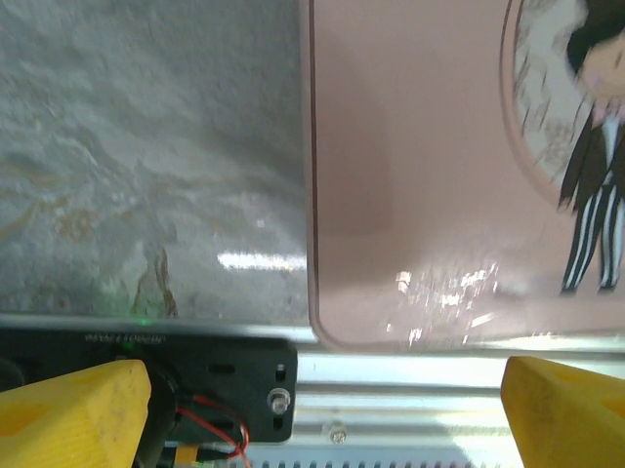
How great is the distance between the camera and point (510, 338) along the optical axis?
0.471 feet

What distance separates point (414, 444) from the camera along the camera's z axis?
26.2cm

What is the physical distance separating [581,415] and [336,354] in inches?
7.17

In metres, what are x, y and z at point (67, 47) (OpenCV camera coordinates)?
(-0.120, -0.090, 0.182)

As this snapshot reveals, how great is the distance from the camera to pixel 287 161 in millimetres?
204

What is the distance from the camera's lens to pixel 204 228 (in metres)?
0.21

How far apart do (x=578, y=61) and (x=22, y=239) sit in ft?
0.86

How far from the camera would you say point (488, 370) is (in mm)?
250

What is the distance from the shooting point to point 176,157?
0.20 meters

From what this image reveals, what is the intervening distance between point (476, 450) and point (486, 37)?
26.9 centimetres

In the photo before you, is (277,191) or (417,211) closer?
(417,211)

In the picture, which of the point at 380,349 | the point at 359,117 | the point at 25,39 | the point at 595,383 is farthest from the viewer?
the point at 25,39

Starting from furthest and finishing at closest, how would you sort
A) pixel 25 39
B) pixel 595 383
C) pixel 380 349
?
pixel 25 39, pixel 380 349, pixel 595 383

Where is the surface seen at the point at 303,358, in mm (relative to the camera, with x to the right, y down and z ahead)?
(-9, 77, 238)

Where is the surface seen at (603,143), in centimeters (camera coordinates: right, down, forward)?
(9.4, -3.0, 12.5)

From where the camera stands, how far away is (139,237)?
210 millimetres

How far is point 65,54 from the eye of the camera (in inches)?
7.21

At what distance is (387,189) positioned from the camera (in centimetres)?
12.4

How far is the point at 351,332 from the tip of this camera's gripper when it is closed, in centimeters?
4.6

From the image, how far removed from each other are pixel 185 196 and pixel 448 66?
0.480 ft

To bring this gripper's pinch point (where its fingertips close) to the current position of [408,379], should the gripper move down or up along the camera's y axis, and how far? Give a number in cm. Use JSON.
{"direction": "down", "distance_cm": 5.9}

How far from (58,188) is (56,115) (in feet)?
0.12

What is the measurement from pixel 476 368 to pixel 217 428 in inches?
6.72

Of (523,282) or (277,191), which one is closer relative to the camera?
(523,282)

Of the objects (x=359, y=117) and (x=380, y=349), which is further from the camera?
(x=380, y=349)

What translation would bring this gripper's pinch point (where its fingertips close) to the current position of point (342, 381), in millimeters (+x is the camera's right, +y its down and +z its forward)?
(15, 59, 151)

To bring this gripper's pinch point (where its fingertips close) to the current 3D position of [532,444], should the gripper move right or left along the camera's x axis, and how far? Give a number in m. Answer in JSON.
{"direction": "right", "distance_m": 0.044}
